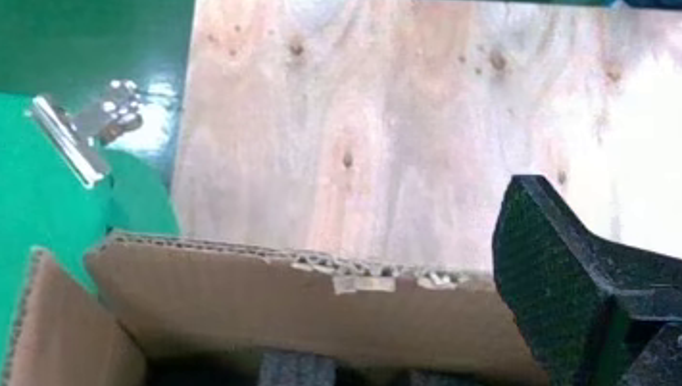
distance pixel column 431, row 168 and pixel column 91, row 8
(Unit: inches) about 24.4 inches
Find the depth of pixel column 425, row 41. (Unit: inches) about 44.8 inches
Depth comparison between pixel column 289, row 352 and pixel column 513, row 56: which is farther? pixel column 513, row 56
Identify the one closer to the camera: pixel column 342, row 100 or pixel column 91, row 8. pixel column 342, row 100
What's the distance from my viewpoint to pixel column 431, row 168 in inches? about 42.5 inches
Find the depth of pixel column 129, row 342. (Unit: inches) about 17.5 inches
How far is pixel column 513, row 56 away from pixel column 129, row 342 in inches? about 31.8 inches
How far does pixel column 289, row 352 sit from pixel column 425, row 41 in inches? about 29.7 inches
